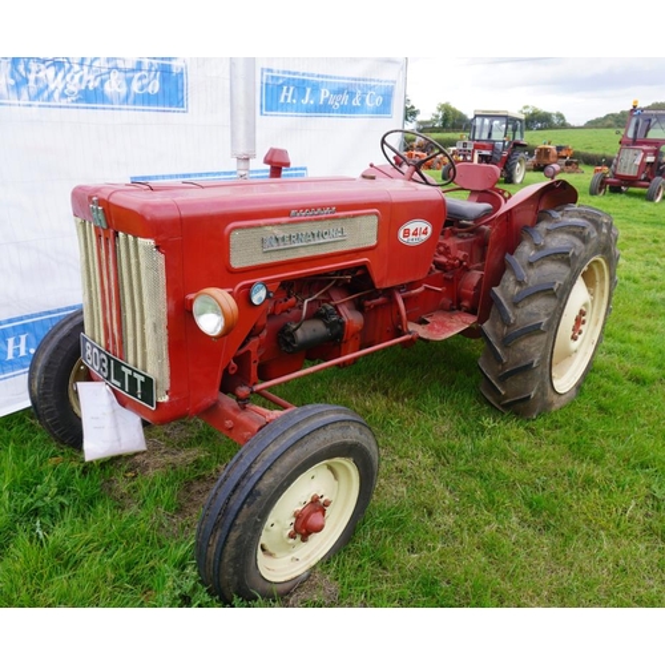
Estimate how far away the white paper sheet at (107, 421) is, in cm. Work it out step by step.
Endpoints: (99, 381), (112, 457)
Physical size: about 32.4 cm
Apparent size = sqrt((112 - 99)^2 + (457 - 381)^2) = 77 px
Focal length: about 570 px
Distance = focal length * physical size / apparent size = 570 * 32.4 / 77 = 239.8 cm
